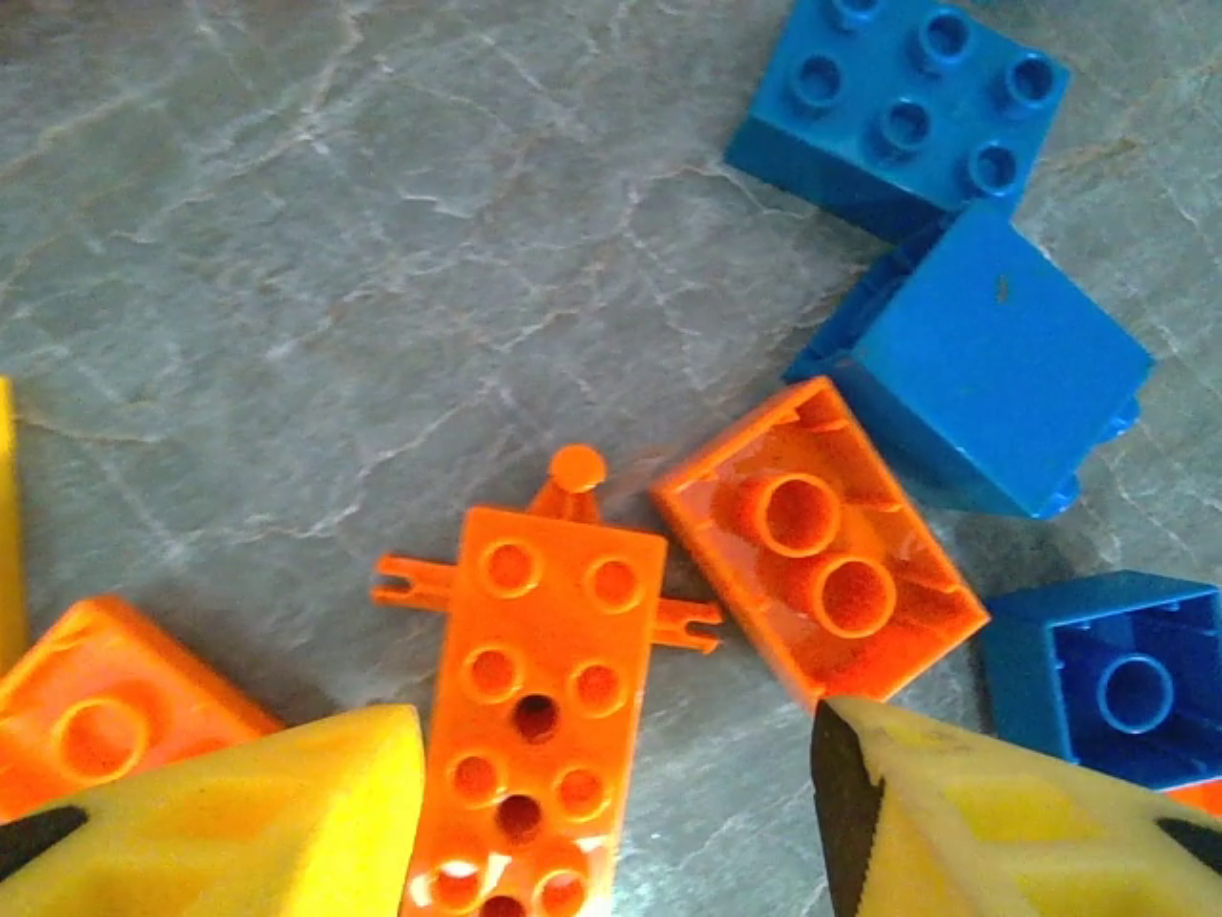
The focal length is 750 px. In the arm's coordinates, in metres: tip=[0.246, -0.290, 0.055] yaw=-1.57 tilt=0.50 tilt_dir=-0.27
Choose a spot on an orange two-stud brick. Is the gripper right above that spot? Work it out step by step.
Orange two-stud brick: at (821, 564)
Going straight down, the gripper lands at: (593, 694)
Gap right in the picture ≈ 0.037 m
Gap up in the picture ≈ 0.019 m
Picture right, in the arm's axes = (cos(yaw), sin(yaw)) = (cos(-1.57), sin(-1.57)) = (0.001, -1.000)
Picture up, in the arm's axes = (-sin(yaw), cos(yaw)) = (1.000, 0.001)
Move = gap right * picture right + gap up * picture up = 0.037 * (0.001, -1.000) + 0.019 * (1.000, 0.001) = (0.019, -0.037) m
Target = tip + move = (0.246, -0.290) + (0.019, -0.037) = (0.265, -0.327) m
Length of the move = sqrt(0.019^2 + (-0.037)^2) = 0.042 m
Lined up (within 0.02 m)? 0.042 >= 0.02, so no
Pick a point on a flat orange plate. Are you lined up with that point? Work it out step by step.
Flat orange plate: at (535, 705)
Going straight down, the gripper lands at: (593, 694)
Gap right in the picture ≈ -0.008 m
Gap up in the picture ≈ -0.004 m
Picture right, in the arm's axes = (cos(yaw), sin(yaw)) = (cos(-1.57), sin(-1.57)) = (0.001, -1.000)
Picture up, in the arm's axes = (-sin(yaw), cos(yaw)) = (1.000, 0.001)
Move = gap right * picture right + gap up * picture up = -0.008 * (0.001, -1.000) + (-0.004) * (1.000, 0.001) = (-0.004, 0.008) m
Target = tip + move = (0.246, -0.290) + (-0.004, 0.008) = (0.242, -0.282) m
Length of the move = sqrt((-0.004)^2 + 0.008^2) = 0.009 m
Lined up (within 0.02 m)? 0.009 < 0.02, so yes
